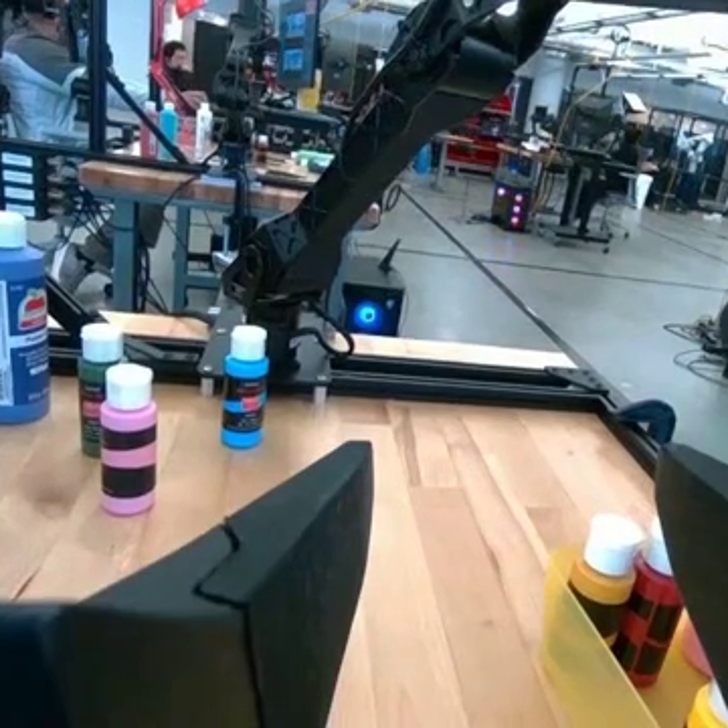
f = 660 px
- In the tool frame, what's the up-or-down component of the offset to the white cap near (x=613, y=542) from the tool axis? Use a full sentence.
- Measured in the wrist cam image, the white cap near (x=613, y=542)'s vertical distance from the end effector's aim line is 6.1 inches down.
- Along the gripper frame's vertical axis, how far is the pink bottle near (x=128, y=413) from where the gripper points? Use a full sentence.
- In the gripper's own frame, the vertical correction needed to align with the pink bottle near (x=128, y=413) is 4.9 inches down.
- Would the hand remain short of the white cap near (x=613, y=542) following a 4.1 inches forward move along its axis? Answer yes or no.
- yes
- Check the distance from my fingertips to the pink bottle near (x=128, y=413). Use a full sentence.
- The distance separating the pink bottle near (x=128, y=413) from the fingertips is 15.0 inches.
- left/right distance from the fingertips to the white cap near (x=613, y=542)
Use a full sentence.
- To be in line with the white cap near (x=613, y=542), the fingertips should slide 2.7 inches to the right.
